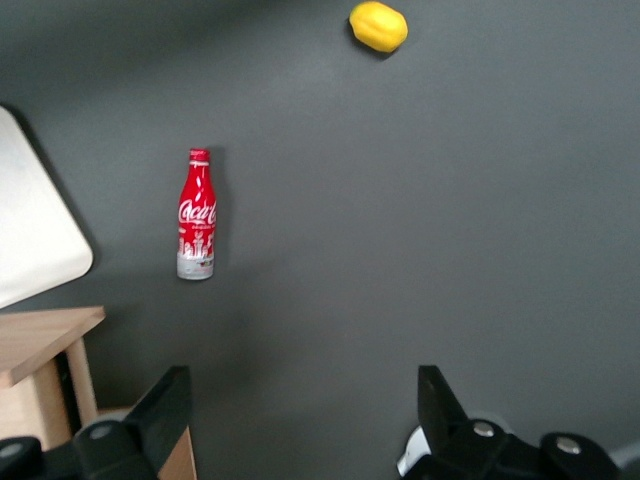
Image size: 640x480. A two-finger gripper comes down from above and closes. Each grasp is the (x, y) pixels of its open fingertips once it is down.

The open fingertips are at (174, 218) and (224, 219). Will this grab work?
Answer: Yes

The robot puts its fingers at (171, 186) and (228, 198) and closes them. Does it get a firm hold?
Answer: Yes

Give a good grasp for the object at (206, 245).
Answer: [[175, 212], [223, 217]]

